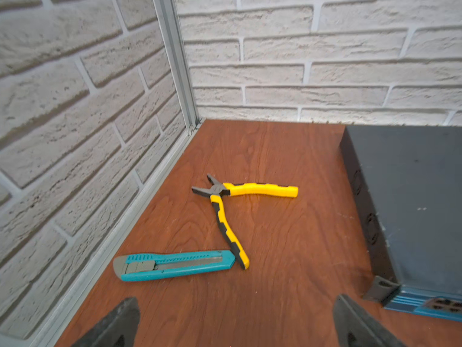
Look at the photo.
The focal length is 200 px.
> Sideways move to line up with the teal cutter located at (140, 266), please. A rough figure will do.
0.12 meters left
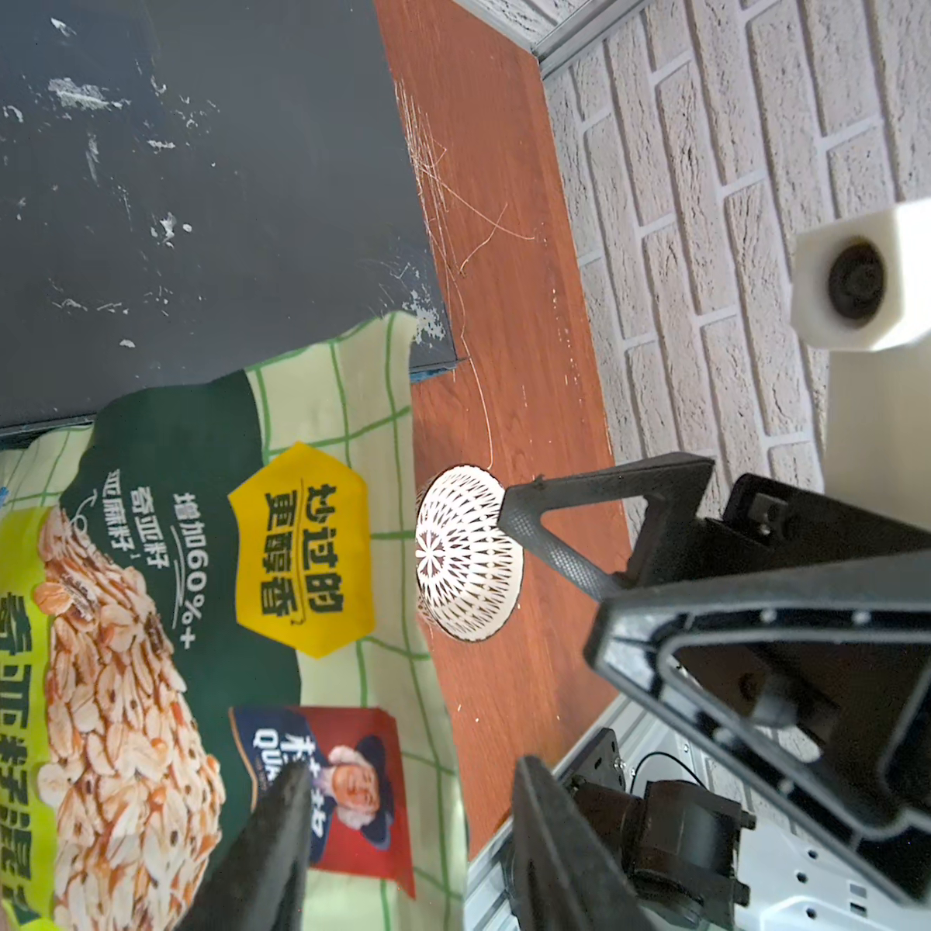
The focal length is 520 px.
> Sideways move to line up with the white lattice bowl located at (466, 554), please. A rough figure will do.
0.04 meters right
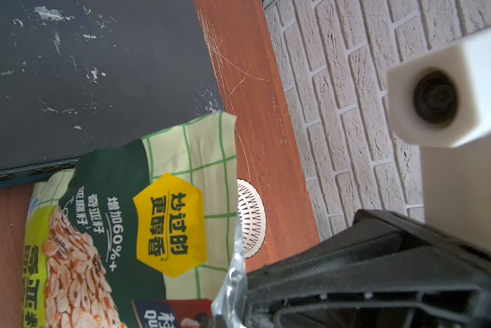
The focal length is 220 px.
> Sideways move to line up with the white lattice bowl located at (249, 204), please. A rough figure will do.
0.06 meters right
